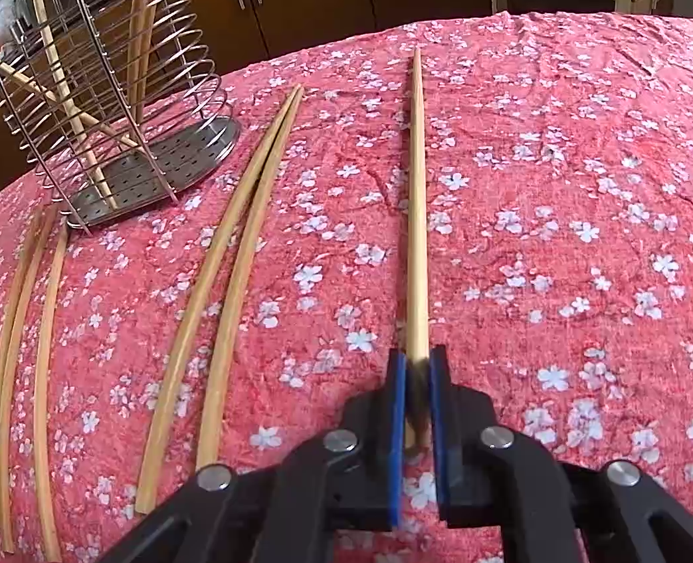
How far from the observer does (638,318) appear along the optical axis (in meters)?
0.11

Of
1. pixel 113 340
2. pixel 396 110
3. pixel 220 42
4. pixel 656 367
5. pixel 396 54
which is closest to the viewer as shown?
pixel 656 367

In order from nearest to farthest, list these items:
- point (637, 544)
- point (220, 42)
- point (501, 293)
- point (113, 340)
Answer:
point (637, 544) → point (501, 293) → point (113, 340) → point (220, 42)

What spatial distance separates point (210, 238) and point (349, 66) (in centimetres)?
16.4

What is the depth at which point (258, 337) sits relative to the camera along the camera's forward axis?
14.8 cm

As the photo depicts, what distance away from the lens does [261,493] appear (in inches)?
2.91

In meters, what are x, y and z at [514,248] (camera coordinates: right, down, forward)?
(0.062, -0.012, 0.142)

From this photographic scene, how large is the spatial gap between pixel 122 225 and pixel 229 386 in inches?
5.54

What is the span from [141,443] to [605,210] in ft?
0.67

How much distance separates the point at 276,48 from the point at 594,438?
1374 millimetres

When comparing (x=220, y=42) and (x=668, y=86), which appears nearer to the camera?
(x=668, y=86)

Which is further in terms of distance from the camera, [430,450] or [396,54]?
[396,54]

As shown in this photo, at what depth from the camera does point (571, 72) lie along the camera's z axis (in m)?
0.21

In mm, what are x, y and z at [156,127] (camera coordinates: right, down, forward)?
(-157, -119, 287)

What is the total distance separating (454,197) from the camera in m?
0.16

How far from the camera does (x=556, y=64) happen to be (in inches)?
8.54

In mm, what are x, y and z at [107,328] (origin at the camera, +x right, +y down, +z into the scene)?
(-116, 23, 172)

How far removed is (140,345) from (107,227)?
105 millimetres

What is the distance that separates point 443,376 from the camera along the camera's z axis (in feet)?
0.33

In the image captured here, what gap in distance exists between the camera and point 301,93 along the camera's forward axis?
0.25 m

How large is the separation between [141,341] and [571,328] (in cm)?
16.9

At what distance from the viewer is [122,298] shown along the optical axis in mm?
180

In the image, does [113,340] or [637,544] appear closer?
[637,544]
